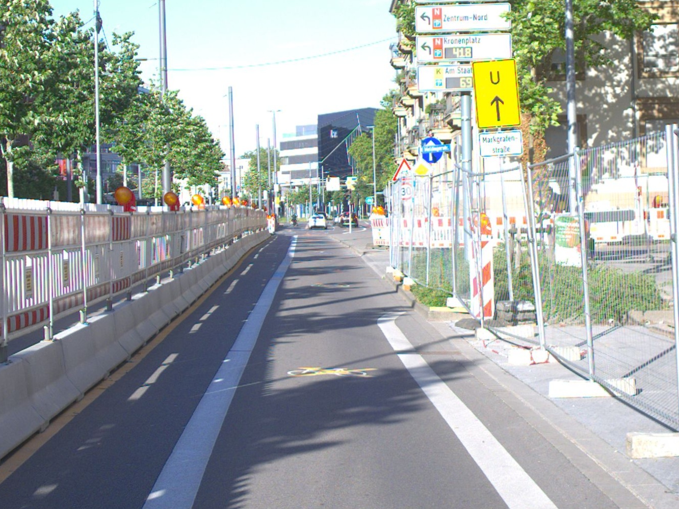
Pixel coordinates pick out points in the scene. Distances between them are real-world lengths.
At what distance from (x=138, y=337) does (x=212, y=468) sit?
26.6ft

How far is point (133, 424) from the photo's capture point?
13.1 metres

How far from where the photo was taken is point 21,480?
10.3 meters

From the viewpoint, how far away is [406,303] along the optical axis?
3053 centimetres

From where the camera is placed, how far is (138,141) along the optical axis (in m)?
49.9

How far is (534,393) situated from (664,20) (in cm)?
3814

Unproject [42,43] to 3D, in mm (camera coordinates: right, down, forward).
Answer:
(-5075, -3583, 29731)

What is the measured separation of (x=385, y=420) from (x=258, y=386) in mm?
2820

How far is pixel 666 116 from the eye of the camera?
58670 mm

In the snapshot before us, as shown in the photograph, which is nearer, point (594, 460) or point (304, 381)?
point (594, 460)

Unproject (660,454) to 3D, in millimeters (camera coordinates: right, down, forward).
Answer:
(1967, 1220, 10751)

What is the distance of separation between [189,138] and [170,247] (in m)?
36.8

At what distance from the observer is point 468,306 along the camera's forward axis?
24.7 m

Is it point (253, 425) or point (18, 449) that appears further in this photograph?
point (253, 425)

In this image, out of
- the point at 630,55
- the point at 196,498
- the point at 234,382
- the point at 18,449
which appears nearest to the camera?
the point at 196,498

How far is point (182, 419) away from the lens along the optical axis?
13.5 m

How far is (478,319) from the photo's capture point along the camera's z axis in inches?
971

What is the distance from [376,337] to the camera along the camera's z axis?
22934 mm

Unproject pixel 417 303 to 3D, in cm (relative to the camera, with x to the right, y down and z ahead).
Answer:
(135, 85, 3048)

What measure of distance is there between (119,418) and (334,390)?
2.94 m

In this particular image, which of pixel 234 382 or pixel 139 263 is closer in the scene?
pixel 234 382

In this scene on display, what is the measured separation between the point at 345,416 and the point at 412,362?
17.8ft

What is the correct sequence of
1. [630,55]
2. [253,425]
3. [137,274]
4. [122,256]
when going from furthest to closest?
[630,55] > [137,274] > [122,256] > [253,425]
